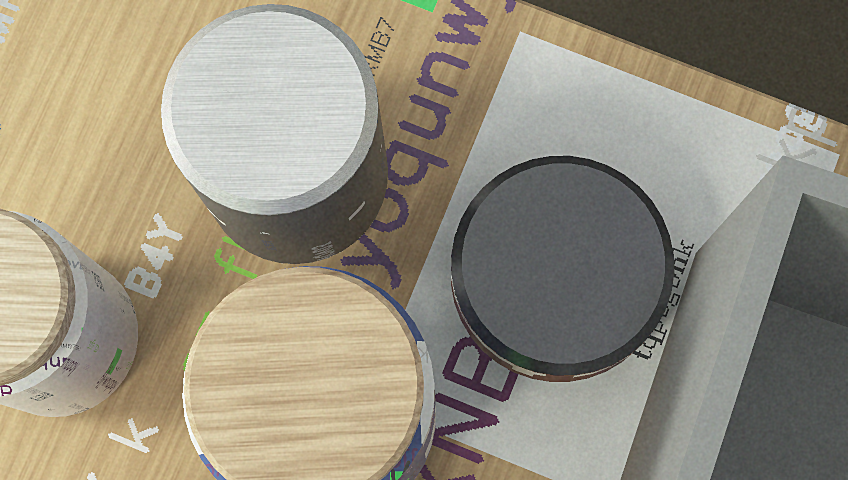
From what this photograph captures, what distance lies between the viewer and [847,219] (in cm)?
49.3

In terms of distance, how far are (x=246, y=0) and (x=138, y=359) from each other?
15.4cm

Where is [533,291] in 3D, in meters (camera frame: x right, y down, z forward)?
(0.041, 0.019, 0.614)

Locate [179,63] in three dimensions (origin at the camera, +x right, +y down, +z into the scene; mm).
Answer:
(-83, -60, 555)

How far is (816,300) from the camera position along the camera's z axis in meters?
0.616

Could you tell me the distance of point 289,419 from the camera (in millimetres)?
501

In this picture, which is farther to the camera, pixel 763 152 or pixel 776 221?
pixel 763 152

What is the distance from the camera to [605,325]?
612 millimetres

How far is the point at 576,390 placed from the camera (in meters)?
0.642

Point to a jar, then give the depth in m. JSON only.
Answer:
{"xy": [310, 382], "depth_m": 0.503}

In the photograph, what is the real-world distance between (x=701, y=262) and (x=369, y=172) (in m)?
0.134

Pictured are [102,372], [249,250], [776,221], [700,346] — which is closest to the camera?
[776,221]

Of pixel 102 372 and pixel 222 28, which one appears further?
pixel 102 372

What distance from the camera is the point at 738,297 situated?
1.565 ft

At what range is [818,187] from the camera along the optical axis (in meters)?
0.483

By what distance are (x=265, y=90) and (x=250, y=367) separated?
0.335 ft

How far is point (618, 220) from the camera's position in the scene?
0.619 m

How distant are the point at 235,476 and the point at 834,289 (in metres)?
0.231
